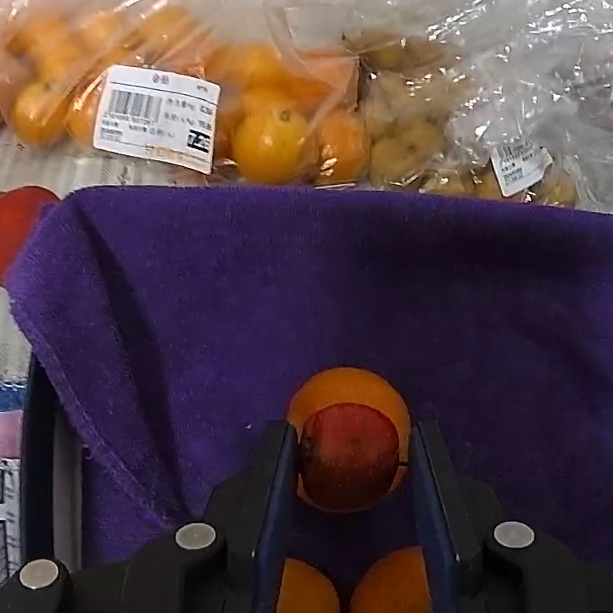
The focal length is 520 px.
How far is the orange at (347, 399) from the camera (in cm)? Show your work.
Actual span ~ 2.9 cm
Endpoints: (294, 396), (405, 404)
Span in the image = sqrt((405 - 294)**2 + (404 - 396)**2) = 111 px
Distance = focal length * actual span / span in the image = 520 * 2.9 / 111 = 13.6 cm
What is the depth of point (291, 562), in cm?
12.3
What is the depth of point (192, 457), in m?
0.15
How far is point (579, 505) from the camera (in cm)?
17.1
